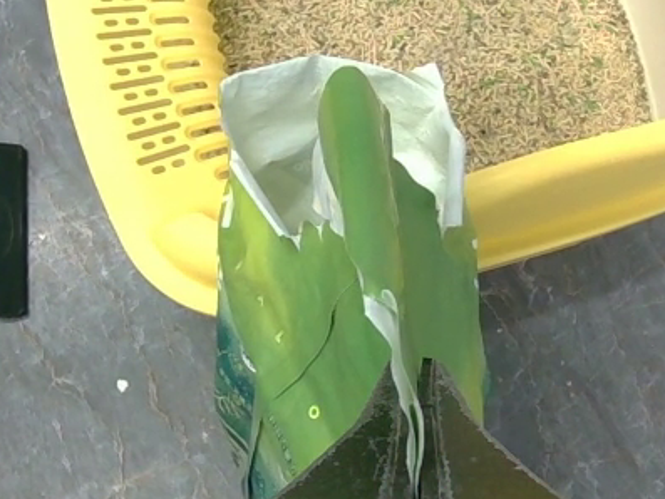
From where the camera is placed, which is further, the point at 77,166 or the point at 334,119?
the point at 77,166

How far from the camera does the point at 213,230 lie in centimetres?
34.1

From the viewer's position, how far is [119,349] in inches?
17.00

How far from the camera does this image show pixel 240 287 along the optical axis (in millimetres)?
231

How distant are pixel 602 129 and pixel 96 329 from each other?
0.337 metres

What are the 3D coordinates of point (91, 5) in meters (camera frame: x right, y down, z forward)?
(-0.115, -0.117, 0.374)

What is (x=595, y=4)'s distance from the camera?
0.479 metres

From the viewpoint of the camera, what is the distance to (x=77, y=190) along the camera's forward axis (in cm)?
45.0

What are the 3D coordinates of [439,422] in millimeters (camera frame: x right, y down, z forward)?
(16, 26, 106)

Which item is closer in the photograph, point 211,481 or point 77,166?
point 211,481

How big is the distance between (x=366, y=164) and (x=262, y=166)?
0.076 m

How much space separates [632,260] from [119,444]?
0.335 metres

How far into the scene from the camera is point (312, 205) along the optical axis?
8.57 inches

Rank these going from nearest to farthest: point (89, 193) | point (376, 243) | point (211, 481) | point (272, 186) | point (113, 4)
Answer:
1. point (376, 243)
2. point (272, 186)
3. point (113, 4)
4. point (211, 481)
5. point (89, 193)

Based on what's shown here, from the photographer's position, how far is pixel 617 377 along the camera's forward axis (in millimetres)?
439

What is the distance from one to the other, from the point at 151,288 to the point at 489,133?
0.746 ft

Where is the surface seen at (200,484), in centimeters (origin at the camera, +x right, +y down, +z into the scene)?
(-7.4, 13.5, 41.7)

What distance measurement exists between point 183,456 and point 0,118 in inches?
8.92

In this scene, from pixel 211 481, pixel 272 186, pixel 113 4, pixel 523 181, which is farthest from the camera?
pixel 211 481

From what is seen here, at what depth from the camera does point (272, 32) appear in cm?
47.0

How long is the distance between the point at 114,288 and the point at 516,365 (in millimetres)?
245

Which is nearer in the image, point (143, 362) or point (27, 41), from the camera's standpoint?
point (143, 362)

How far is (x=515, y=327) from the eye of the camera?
443mm
